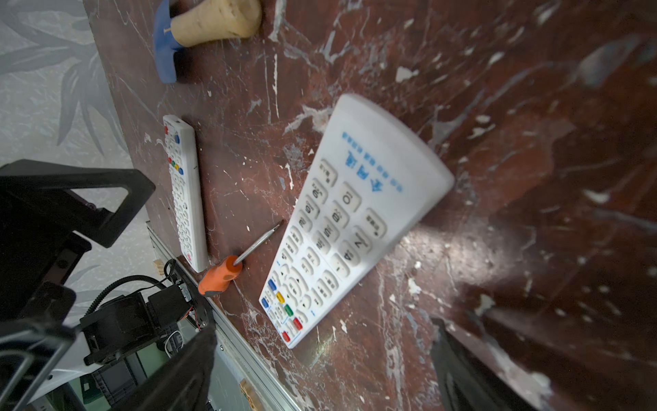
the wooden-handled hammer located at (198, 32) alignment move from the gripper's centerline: left: 75 millimetres; up: 115 millimetres
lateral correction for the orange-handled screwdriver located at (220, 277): left
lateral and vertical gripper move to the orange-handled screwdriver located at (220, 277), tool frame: left: 105 millimetres; down: 87 millimetres
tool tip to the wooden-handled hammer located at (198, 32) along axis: 118 millimetres
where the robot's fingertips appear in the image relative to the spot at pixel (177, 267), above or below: below
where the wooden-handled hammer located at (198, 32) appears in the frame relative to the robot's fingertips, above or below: above
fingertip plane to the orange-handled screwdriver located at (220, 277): 129 millimetres
